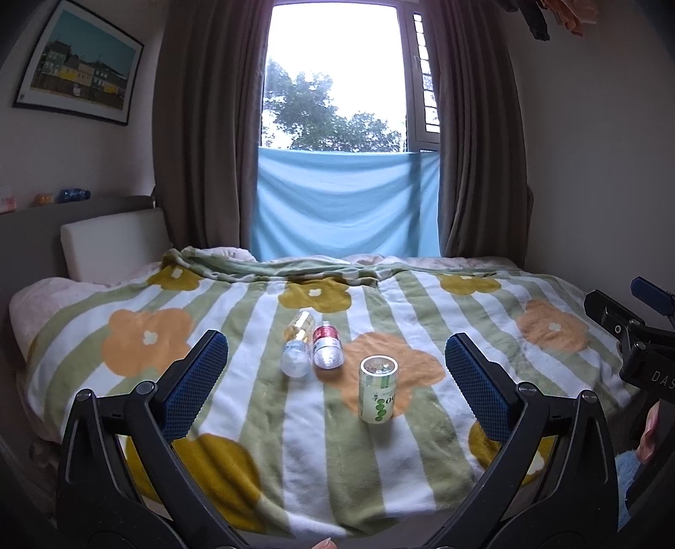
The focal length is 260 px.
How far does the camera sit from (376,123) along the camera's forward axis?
1.308 meters

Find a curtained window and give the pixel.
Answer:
(338, 106)

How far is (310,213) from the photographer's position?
1.354m

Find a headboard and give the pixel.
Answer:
(33, 236)

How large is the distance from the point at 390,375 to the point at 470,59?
1.632 m

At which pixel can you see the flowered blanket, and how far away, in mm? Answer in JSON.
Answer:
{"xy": [262, 422], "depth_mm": 377}

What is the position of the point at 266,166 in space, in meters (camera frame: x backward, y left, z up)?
(-1.245, 0.362, 0.497)

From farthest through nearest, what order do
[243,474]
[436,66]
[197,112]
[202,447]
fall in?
[436,66] > [197,112] > [202,447] > [243,474]

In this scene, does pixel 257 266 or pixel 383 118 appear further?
pixel 383 118

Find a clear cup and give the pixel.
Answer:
(378, 390)

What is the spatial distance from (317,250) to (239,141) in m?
0.699

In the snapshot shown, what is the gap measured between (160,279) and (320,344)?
676 mm

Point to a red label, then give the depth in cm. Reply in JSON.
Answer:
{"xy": [327, 345], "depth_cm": 54.4}

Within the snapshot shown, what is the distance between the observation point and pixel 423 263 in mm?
1182

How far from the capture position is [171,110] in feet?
3.058

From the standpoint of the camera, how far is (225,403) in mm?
408

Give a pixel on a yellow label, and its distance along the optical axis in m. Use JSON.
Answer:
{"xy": [298, 344], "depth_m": 0.548}

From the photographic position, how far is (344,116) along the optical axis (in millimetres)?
1273

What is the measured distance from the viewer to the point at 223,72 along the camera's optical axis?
0.916 meters

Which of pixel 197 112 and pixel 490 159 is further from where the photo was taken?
pixel 490 159

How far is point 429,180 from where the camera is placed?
55.23 inches

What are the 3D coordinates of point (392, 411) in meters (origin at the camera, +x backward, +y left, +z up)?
(-0.376, -0.092, -0.245)

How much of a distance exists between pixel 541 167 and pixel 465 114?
54.0 cm
